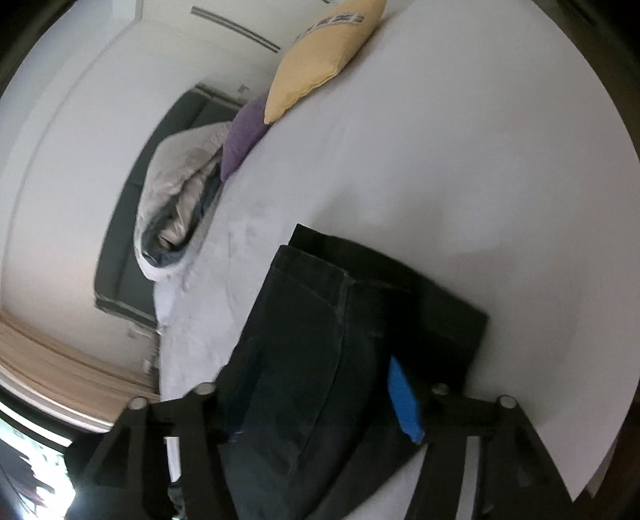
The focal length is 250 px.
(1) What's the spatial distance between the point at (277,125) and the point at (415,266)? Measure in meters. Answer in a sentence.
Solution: It comes to 0.636 metres.
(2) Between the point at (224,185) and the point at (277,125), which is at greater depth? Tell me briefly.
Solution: The point at (224,185).
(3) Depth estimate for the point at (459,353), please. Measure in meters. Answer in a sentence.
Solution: That's 0.102 metres.
